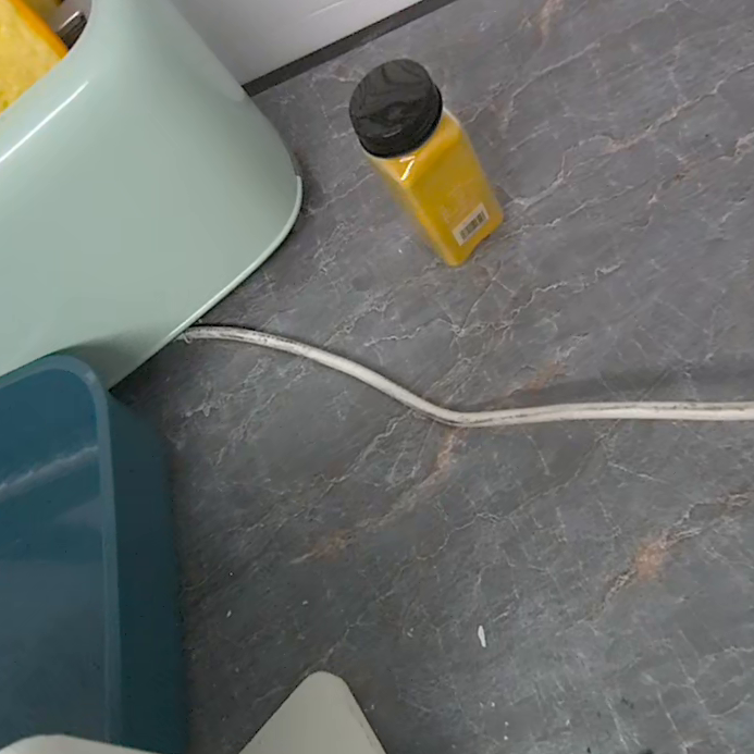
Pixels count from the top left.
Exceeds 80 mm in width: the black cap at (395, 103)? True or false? false
